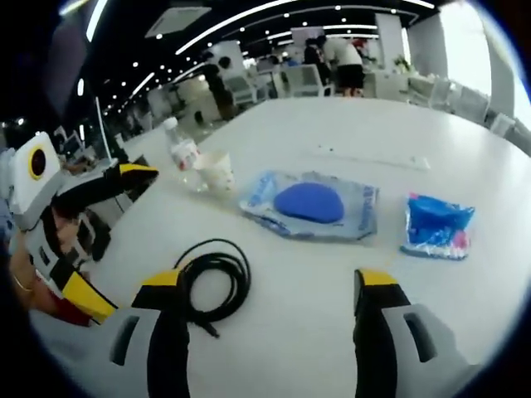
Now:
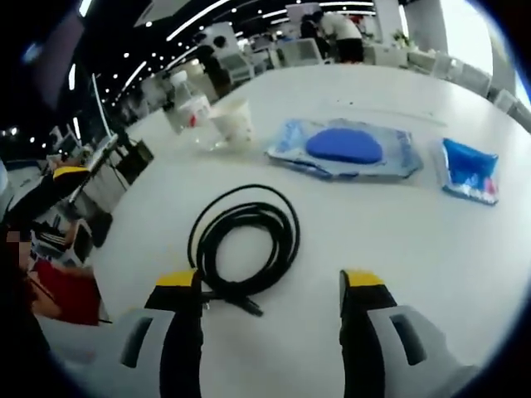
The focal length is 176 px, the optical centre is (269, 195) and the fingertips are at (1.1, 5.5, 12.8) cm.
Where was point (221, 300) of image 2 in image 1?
[191, 322]
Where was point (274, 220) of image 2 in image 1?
[234, 269]
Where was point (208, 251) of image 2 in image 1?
[184, 286]
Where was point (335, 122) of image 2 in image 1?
[308, 175]
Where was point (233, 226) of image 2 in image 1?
[204, 269]
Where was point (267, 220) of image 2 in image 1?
[229, 267]
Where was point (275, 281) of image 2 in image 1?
[231, 313]
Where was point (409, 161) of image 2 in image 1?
[366, 224]
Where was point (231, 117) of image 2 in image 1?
[211, 170]
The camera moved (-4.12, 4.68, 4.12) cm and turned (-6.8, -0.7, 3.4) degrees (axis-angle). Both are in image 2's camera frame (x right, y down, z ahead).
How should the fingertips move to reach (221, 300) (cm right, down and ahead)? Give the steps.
Same point in image 1: (191, 322)
Lens distortion: too large to triangulate
Depth by eye ≈ 14.4 cm
Right of the camera ≈ -4.6 cm
Down from the camera ≈ 10.2 cm
From the fingertips = (right, down, depth) - fingertips = (-4.6, 10.2, 14.4) - (1.1, 5.5, 12.8) = (-5.7, 4.7, 1.6) cm
Would closing now pinch that exact spot? no
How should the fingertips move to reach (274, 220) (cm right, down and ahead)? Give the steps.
Same point in image 1: (234, 269)
Lens distortion: small
With the camera's turn undone = (234, 269) rotated by (6.8, 0.7, -3.4) degrees = (241, 247)
Shift in x = 241 - 274 = -33 px
Pixels from centre = 241 - 269 = -28 px
Depth = (focal length * move right - pixels from centre * move ahead) / shift = (176 * (-4.12) - (-28) * 4.12) / (-33) = (-725.12 - (-115.36)) / (-33) = -609.76 / (-33) = 18.5 cm
Right of the camera = (x - centre x) * depth / focal length = (274 - 269) * 18.5 / 176 = 0.5 cm
Down from the camera = (y - centre y) * depth / focal length = (220 - 195) * 18.5 / 176 = 2.6 cm
From the fingertips = (right, down, depth) - fingertips = (0.5, 2.6, 18.5) - (1.1, 5.5, 12.8) = (-0.6, -2.9, 5.7) cm
Would closing now pinch that exact spot? no
